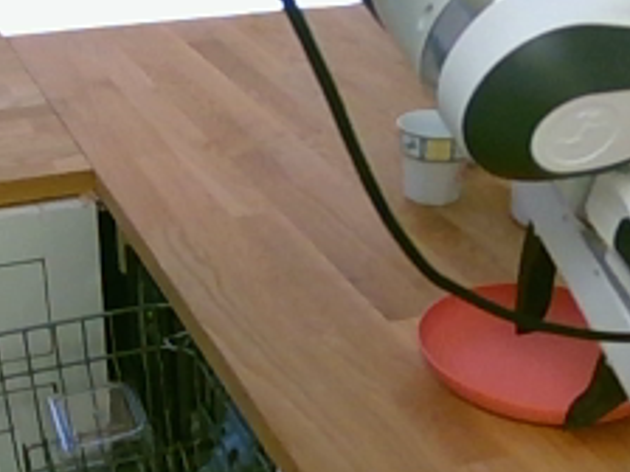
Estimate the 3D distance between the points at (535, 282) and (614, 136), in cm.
24.0
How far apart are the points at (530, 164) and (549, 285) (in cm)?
25.0
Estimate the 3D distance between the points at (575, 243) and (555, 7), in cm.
21.0
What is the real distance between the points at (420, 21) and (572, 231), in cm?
19.3
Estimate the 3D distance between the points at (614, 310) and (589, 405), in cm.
8.3
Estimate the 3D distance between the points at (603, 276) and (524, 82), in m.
0.19
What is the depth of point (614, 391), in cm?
66.0
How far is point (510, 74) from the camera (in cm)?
46.3
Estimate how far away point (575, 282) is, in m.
0.65
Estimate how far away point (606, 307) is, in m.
0.62
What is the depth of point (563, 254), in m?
0.66
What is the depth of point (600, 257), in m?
0.62
